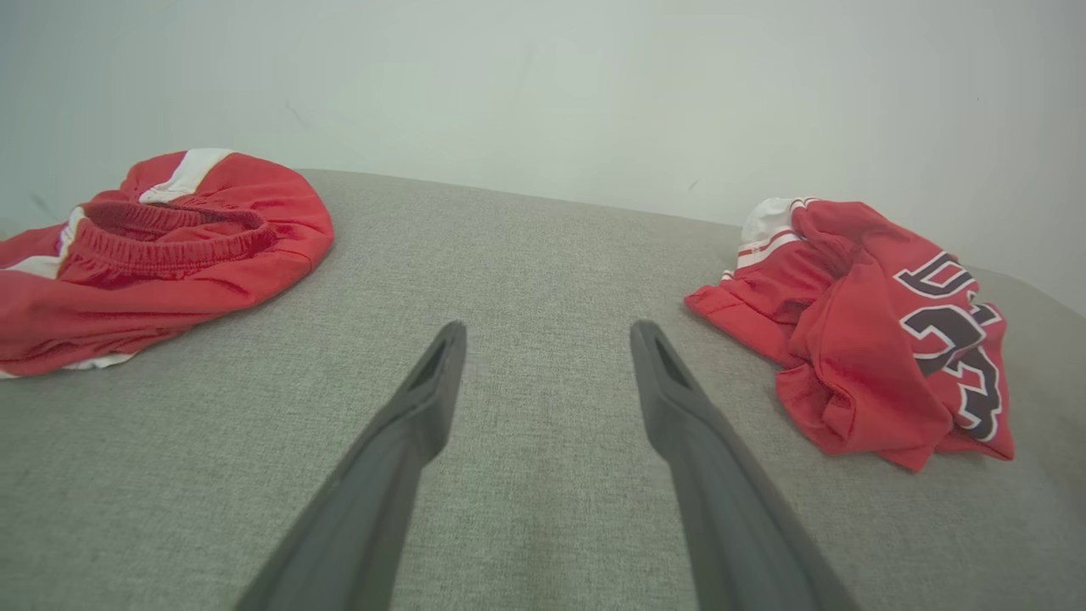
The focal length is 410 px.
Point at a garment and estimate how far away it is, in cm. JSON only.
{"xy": [846, 295], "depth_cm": 23.0}
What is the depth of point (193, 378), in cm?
20.0
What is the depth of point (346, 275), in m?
0.273
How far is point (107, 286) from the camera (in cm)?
20.5
